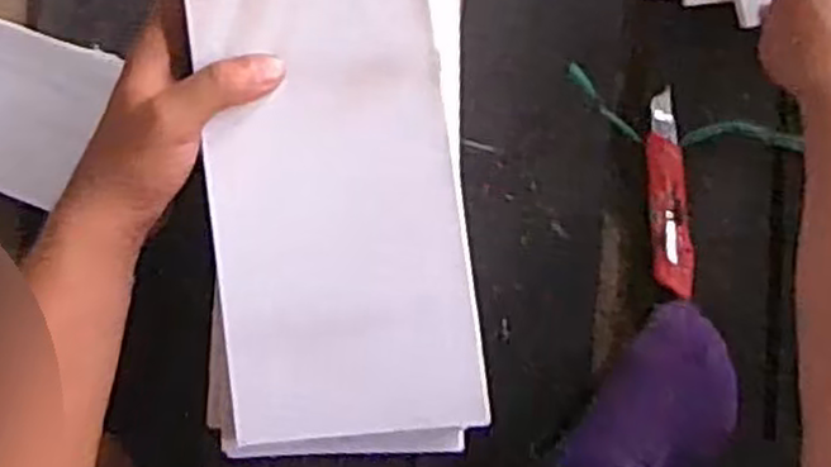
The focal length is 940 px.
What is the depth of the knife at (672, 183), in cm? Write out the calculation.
Edge pixels: (660, 92), (676, 299)
Actual span across the view ≈ 17.0 cm
Span in pixels = √((676 − 660)² + (299 − 92)²) = 208 px
Distance = focal length × actual span / span in pixels = 940 × 17.0 / 208 = 76.8 cm
